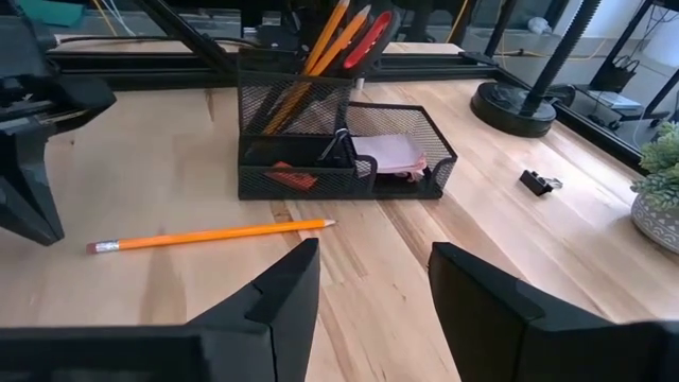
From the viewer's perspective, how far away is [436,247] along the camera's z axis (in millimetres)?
98

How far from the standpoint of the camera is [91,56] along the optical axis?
426 millimetres

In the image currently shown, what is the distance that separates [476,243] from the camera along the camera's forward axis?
12.72 inches

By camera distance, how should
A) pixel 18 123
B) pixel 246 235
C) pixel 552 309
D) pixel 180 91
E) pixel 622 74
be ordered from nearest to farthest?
pixel 552 309
pixel 18 123
pixel 246 235
pixel 180 91
pixel 622 74

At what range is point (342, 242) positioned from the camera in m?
0.297

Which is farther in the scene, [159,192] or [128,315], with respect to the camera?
[159,192]

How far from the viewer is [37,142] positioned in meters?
0.203

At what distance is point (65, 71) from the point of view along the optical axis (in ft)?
1.301

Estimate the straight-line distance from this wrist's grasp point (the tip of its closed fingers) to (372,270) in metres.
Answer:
0.177

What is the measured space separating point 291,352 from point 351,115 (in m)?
0.352

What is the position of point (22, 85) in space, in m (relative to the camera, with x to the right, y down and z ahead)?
(-0.177, -0.058, 0.186)

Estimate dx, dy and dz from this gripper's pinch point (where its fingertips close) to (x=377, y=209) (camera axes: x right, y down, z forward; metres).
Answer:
(0.020, -0.001, 0.227)

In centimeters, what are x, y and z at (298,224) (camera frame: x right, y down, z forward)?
(-4.1, 2.9, 30.0)

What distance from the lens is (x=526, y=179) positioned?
1.347 ft

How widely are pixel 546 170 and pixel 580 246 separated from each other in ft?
0.440

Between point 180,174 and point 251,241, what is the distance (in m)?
0.108

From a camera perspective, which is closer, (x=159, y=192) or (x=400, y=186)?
(x=159, y=192)

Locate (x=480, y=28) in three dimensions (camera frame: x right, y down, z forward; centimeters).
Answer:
(152.4, -186.2, 389.4)

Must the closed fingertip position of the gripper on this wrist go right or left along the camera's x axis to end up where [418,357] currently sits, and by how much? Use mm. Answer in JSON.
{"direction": "right", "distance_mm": 38}

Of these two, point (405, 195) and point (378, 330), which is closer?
point (378, 330)

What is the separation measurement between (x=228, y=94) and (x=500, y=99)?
0.396 metres

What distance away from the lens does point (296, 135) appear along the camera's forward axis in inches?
13.35

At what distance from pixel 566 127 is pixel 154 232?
0.604 meters

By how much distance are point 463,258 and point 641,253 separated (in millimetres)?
386

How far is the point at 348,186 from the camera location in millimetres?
330

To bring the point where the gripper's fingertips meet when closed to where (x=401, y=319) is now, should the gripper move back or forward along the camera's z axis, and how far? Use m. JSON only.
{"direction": "forward", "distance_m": 0.141}

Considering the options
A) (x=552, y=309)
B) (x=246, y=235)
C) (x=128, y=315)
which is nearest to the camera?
(x=552, y=309)
